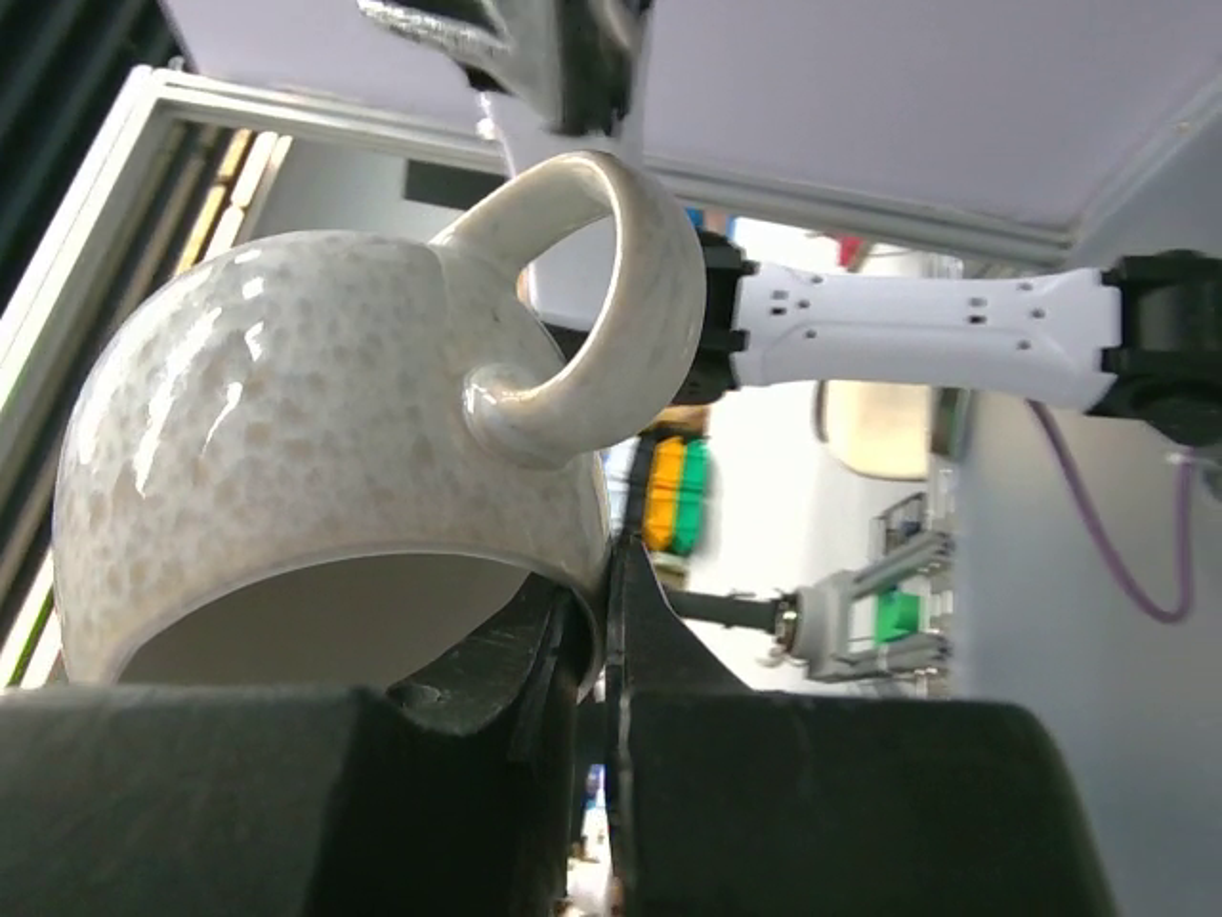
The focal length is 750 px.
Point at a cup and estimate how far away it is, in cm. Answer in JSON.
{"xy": [325, 461], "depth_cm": 9.7}
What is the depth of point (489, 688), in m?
0.07
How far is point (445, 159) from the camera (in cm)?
75.3
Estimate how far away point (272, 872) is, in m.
0.03
